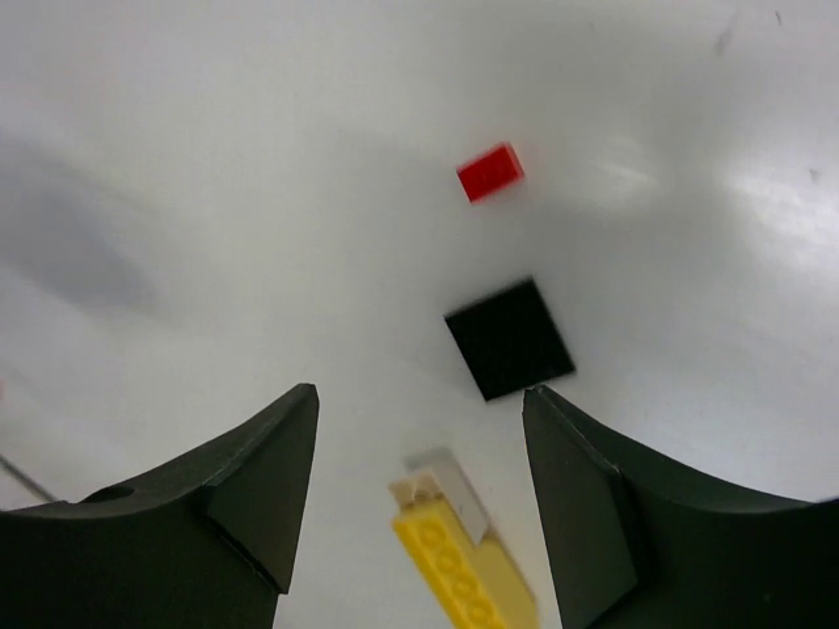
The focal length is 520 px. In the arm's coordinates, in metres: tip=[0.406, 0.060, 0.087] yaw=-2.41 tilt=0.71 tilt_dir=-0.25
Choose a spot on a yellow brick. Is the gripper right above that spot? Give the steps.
Yellow brick: at (466, 577)
Going straight down, the gripper lands at: (516, 311)
Offset right in the picture ≈ -0.012 m
Offset up in the picture ≈ -0.130 m
Picture right, in the arm's axes = (cos(yaw), sin(yaw)) = (cos(-2.41), sin(-2.41)) = (-0.744, -0.668)
Picture up, in the arm's axes = (-sin(yaw), cos(yaw)) = (0.668, -0.744)
Move = offset right × picture right + offset up × picture up = -0.012 × (-0.744, -0.668) + (-0.130) × (0.668, -0.744) = (-0.078, 0.105) m
Target = tip + move = (0.406, 0.060) + (-0.078, 0.105) = (0.328, 0.165) m
Length of the move = √((-0.078)² + 0.105²) = 0.131 m
Lined up (within 0.02 m)? 0.131 ≥ 0.02, so no
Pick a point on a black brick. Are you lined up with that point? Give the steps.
Black brick: at (509, 337)
Going straight down, the gripper lands at: (516, 311)
Offset right in the picture ≈ -0.003 m
Offset up in the picture ≈ -0.012 m
Picture right, in the arm's axes = (cos(yaw), sin(yaw)) = (cos(-2.41), sin(-2.41)) = (-0.744, -0.668)
Picture up, in the arm's axes = (-sin(yaw), cos(yaw)) = (0.668, -0.744)
Move = offset right × picture right + offset up × picture up = -0.003 × (-0.744, -0.668) + (-0.012) × (0.668, -0.744) = (-0.006, 0.011) m
Target = tip + move = (0.406, 0.060) + (-0.006, 0.011) = (0.400, 0.071) m
Length of the move = √((-0.006)² + 0.011²) = 0.013 m
Lined up (within 0.02 m)? 0.013 < 0.02, so yes
